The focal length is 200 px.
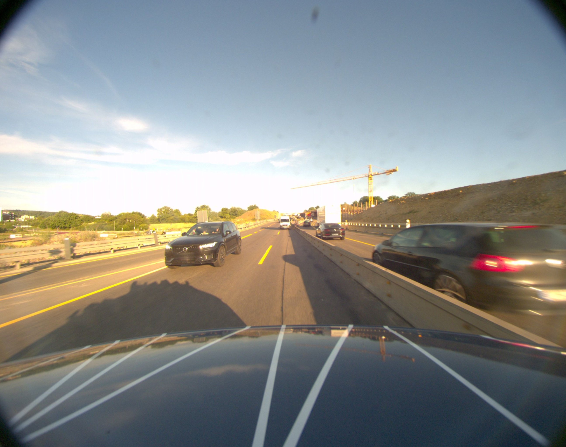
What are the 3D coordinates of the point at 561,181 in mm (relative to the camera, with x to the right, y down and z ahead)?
(20617, -3290, 14749)

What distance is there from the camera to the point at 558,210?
12.8 m

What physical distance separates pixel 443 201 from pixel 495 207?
7406 mm

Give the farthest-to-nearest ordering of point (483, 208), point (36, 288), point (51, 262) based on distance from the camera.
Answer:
1. point (483, 208)
2. point (51, 262)
3. point (36, 288)

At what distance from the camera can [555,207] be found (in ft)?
43.0

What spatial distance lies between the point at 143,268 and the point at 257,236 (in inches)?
595

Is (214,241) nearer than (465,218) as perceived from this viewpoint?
Yes

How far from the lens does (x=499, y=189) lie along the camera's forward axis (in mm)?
18951

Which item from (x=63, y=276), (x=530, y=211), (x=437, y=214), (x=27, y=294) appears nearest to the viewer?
(x=27, y=294)

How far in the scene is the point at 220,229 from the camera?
867cm

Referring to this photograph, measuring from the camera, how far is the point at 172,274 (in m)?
7.18

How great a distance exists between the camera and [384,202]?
42351mm

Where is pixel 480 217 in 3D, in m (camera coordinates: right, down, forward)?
(16.96, -0.72, 17.15)

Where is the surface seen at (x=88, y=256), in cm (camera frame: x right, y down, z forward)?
(-1195, 190, 1213)

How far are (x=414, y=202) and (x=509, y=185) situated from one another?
38.5ft

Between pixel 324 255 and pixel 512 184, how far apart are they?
22.0 m

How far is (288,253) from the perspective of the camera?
10886 mm

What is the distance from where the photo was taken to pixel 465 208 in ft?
65.4

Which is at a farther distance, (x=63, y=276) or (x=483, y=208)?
(x=483, y=208)

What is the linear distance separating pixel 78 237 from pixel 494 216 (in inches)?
1296

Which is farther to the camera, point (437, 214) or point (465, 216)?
point (437, 214)

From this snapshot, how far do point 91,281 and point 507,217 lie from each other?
81.8 feet

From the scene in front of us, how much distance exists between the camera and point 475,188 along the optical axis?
2248cm
